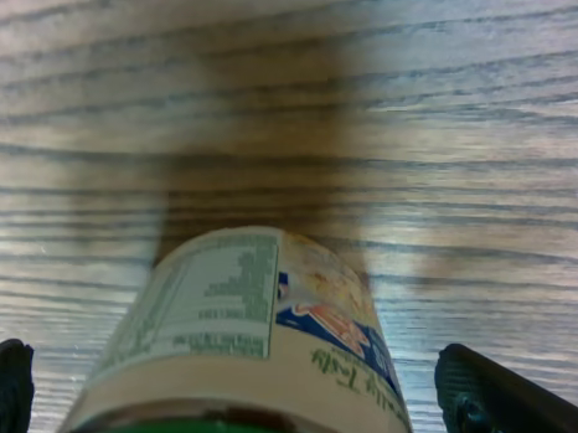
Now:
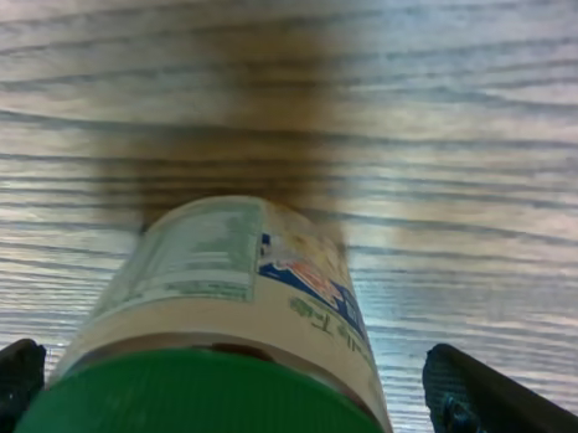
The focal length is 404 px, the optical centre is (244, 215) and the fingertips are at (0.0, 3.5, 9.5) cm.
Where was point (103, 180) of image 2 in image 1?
[112, 212]
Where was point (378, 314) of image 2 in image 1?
[406, 346]
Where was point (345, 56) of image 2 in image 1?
[364, 76]
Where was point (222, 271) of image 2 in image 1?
[236, 320]
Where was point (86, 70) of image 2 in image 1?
[91, 101]
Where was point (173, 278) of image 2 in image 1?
[182, 329]
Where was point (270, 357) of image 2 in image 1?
[291, 424]
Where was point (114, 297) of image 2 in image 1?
[121, 347]
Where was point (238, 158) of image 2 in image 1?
[253, 186]
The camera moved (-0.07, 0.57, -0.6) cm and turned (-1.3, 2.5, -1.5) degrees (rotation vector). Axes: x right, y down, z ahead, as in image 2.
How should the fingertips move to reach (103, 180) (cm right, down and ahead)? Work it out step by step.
Match in image 1: (112, 212)
Lens distortion: small
Without the rotation = (112, 212) rotated by (1.3, -2.5, 1.5) degrees = (92, 199)
Shift in y = 199 - 180 = 19 px
Pixels from centre = 199 - 215 = -16 px
Depth = (focal length * move down - pixels from centre * move ahead) / shift = (404 * 0.57 - (-16) * (-0.6)) / 19 = (230.28 - 9.6) / 19 = 220.68 / 19 = 11.6 cm
Right of the camera = (x - centre x) * depth / focal length = (103 - 244) * 11.6 / 404 = -4.0 cm
Down from the camera = (y - centre y) * depth / focal length = (180 - 215) * 11.6 / 404 = -1.0 cm
Offset = (right, down, depth) - fingertips = (-4.0, -1.0, 11.6) - (0.0, 3.5, 9.5) = (-4.0, -4.5, 2.1) cm
If I closed now, would that point be between the fingertips? no
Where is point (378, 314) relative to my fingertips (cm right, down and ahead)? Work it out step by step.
Match in image 1: (406, 346)
Lens distortion: small
Without the rotation = (406, 346) rotated by (1.3, -2.5, 1.5) degrees = (382, 338)
Shift in y = 338 - 314 = 24 px
Pixels from centre = 338 - 215 = 123 px
Depth = (focal length * move down - pixels from centre * move ahead) / shift = (404 * 0.57 - 123 * (-0.6)) / 24 = (230.28 - (-73.8)) / 24 = 304.08 / 24 = 12.7 cm
Right of the camera = (x - centre x) * depth / focal length = (378 - 244) * 12.7 / 404 = 4.2 cm
Down from the camera = (y - centre y) * depth / focal length = (314 - 215) * 12.7 / 404 = 3.1 cm
Offset = (right, down, depth) - fingertips = (4.2, 3.1, 12.7) - (0.0, 3.5, 9.5) = (4.2, -0.4, 3.2) cm
If I closed now, would that point be between the fingertips? no
